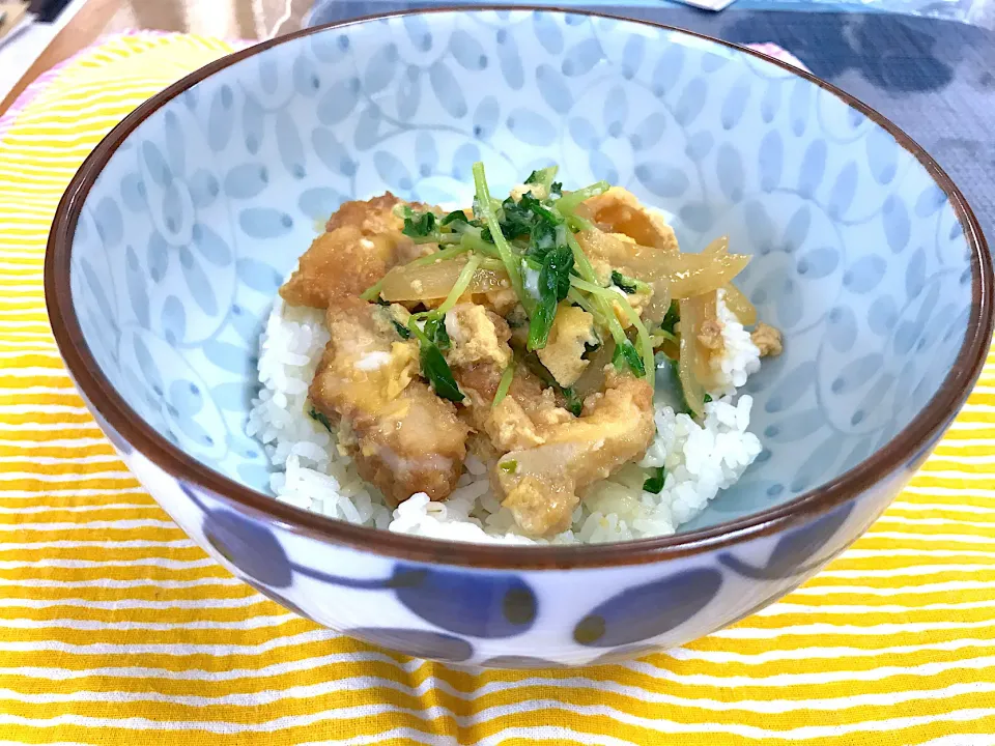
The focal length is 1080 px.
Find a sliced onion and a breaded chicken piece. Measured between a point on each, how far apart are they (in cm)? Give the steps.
Sliced onion: at (666, 264), depth ≈ 22.7 cm
Breaded chicken piece: at (388, 405), depth ≈ 20.2 cm
Offset in the image plane ≈ 6.3 cm
Depth offset = 22.7 - 20.2 = 2.5 cm
Total distance = √(offset in the image plane² + depth offset²) = √(6.3² + 2.5²) = 6.8 cm
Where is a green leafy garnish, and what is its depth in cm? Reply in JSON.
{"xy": [495, 230], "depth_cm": 21.2}
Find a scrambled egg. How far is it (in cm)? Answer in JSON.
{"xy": [568, 344], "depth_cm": 20.4}
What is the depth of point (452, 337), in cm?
20.5
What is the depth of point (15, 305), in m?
0.25
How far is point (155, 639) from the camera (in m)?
0.19
